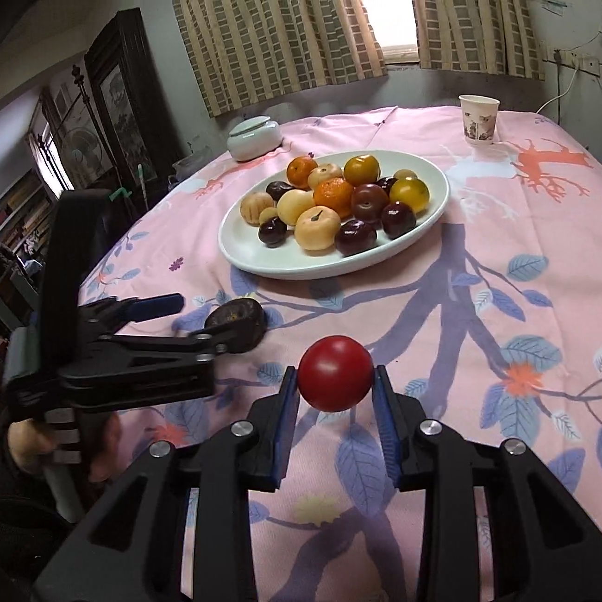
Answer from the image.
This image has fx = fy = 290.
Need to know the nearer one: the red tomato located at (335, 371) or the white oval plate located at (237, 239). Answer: the red tomato
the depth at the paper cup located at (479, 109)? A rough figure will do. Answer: about 14 in
